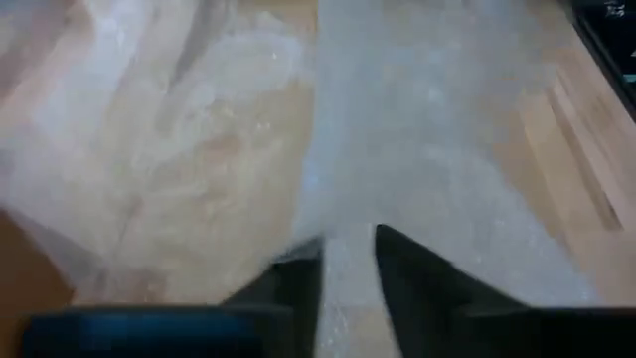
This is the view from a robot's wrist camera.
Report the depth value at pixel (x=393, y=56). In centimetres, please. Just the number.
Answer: 34.6
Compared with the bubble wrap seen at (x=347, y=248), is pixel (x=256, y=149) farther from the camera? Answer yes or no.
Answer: yes
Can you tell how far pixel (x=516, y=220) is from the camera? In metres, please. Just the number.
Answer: 0.246
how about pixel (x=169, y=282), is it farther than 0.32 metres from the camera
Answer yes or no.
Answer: no
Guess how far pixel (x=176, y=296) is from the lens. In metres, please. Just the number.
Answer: 0.208
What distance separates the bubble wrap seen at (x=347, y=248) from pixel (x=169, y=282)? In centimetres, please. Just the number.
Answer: 12.2
